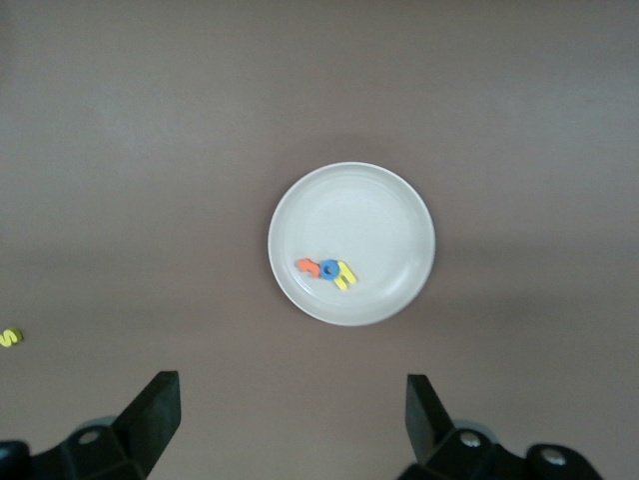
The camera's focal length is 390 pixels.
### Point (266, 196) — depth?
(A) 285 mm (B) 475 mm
(B)

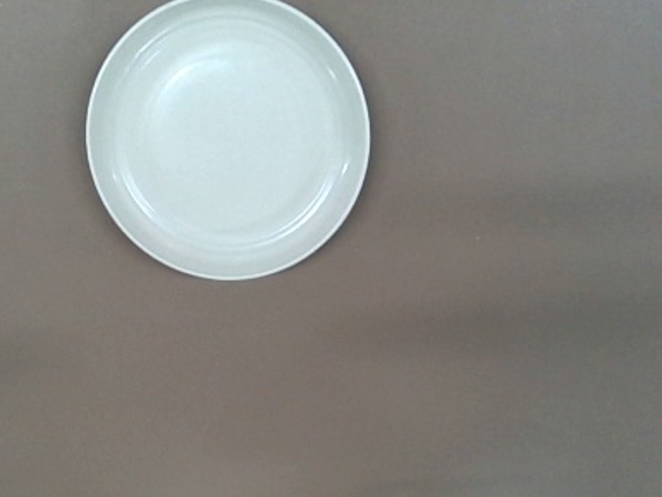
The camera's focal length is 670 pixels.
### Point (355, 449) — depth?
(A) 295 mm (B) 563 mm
(B)

